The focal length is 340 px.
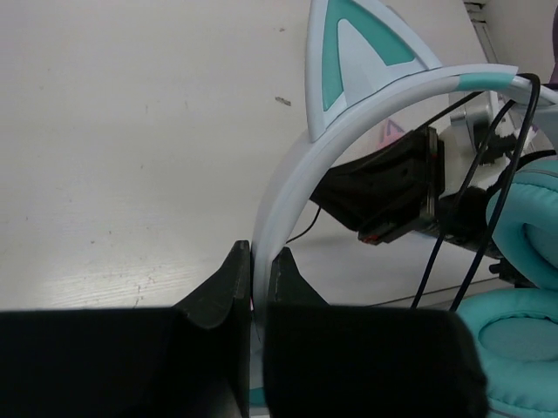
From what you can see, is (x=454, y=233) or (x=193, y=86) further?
(x=193, y=86)

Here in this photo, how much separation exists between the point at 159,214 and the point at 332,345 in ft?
1.674

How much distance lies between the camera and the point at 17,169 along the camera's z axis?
47.3cm

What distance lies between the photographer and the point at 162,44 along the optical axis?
59.2cm

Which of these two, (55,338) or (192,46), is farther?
(192,46)

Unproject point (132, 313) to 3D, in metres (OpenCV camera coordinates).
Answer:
(-0.015, 0.010, 0.035)

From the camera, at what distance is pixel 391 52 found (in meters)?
0.104

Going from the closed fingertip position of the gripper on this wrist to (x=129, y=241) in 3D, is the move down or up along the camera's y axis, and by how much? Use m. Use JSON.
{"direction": "down", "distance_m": 0.025}

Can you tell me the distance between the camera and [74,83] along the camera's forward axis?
1.739 feet

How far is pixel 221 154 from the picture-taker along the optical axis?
1.851ft

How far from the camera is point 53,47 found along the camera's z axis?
1.762 ft

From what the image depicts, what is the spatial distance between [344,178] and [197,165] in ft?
1.036

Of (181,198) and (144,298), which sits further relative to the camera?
(181,198)

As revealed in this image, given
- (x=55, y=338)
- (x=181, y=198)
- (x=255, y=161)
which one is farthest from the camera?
(x=255, y=161)

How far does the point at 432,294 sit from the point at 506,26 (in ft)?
2.413

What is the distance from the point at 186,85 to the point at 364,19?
0.538m

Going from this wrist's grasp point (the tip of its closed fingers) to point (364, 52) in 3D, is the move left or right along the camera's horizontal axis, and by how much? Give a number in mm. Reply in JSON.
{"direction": "right", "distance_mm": 32}

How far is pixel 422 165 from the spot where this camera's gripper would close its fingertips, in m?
0.162

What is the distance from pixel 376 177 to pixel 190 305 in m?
0.229

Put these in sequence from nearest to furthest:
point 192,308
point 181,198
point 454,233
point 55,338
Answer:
point 55,338, point 192,308, point 454,233, point 181,198

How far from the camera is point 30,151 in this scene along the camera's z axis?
1.588 feet

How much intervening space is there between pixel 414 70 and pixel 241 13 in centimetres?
66.2

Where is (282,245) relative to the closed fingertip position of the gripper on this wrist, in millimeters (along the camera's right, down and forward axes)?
(7, -5, -29)

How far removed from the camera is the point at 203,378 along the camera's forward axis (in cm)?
5.6

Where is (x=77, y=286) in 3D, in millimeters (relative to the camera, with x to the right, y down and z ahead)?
(-269, 100, 452)

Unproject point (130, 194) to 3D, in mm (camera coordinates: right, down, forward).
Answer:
(-220, -26, 506)

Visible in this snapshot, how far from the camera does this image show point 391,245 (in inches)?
23.69
